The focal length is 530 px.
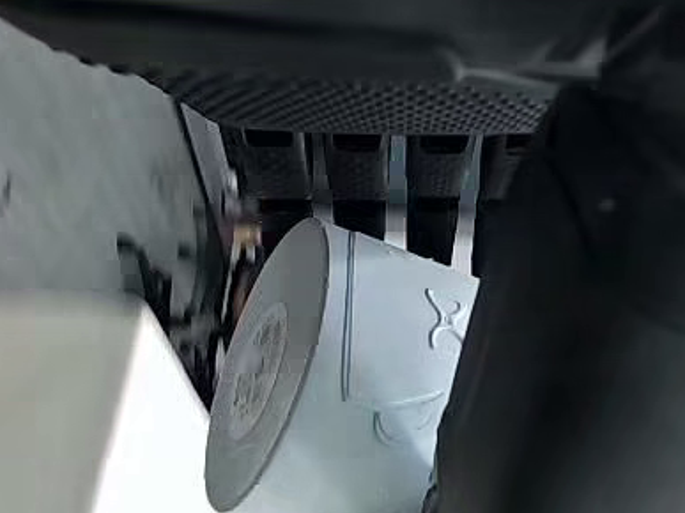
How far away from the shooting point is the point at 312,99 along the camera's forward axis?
83 mm

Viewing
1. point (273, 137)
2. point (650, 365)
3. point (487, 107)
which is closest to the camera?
point (650, 365)

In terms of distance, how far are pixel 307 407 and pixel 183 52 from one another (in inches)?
2.45

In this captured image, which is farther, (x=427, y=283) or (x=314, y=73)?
(x=427, y=283)

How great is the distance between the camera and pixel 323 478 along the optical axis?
0.321 ft

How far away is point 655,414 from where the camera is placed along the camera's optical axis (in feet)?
0.146

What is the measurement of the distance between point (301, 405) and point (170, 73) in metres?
0.057

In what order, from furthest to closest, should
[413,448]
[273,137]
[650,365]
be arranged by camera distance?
[273,137] > [413,448] > [650,365]

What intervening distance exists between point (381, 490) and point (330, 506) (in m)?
0.011

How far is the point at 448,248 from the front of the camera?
0.147 metres

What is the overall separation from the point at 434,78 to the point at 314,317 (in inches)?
2.25

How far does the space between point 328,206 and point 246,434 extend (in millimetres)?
60

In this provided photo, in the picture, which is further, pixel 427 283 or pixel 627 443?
pixel 427 283

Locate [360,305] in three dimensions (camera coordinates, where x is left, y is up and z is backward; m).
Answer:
(-0.004, -0.009, -0.102)

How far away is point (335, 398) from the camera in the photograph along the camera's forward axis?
0.096 m

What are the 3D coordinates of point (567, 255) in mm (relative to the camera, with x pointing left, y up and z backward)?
(-21, 0, -47)

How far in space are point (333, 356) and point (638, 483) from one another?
58 mm

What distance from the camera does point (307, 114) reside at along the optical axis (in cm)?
8.9

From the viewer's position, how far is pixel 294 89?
8.0cm

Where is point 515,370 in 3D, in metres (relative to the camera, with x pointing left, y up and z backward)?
(-0.018, -0.012, -0.053)

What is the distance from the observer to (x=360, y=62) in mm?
53

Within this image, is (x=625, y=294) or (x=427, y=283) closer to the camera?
(x=625, y=294)

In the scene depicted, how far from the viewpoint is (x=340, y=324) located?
9.9cm
